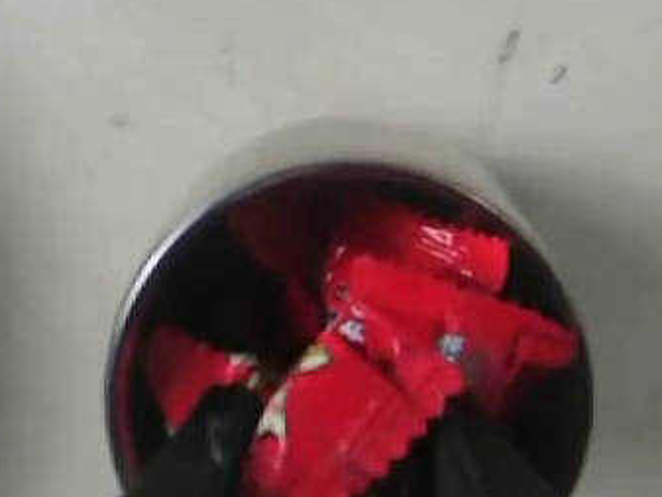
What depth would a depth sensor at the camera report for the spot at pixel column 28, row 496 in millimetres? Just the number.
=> 215
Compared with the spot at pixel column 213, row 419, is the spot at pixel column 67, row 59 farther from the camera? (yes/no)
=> Yes
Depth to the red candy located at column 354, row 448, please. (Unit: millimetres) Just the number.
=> 104
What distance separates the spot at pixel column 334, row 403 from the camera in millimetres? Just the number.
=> 105
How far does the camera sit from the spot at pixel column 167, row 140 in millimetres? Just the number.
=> 201
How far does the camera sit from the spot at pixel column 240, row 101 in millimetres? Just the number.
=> 199
